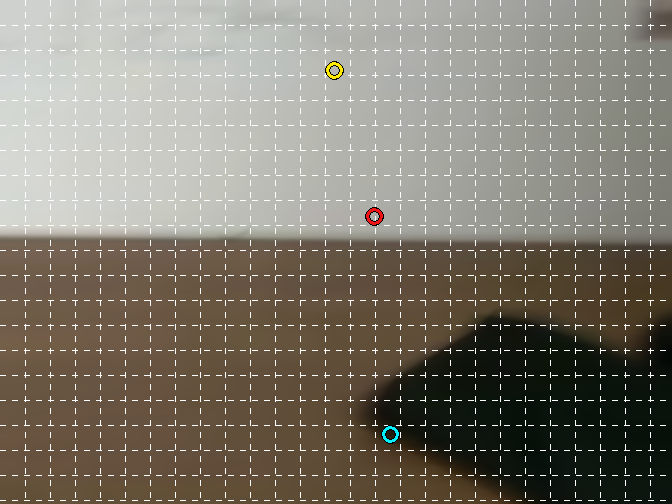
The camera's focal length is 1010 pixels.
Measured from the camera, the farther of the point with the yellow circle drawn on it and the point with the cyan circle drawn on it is the point with the yellow circle drawn on it.
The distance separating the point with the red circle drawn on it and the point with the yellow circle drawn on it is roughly 9.8 centimetres.
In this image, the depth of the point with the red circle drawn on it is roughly 66.3 centimetres.
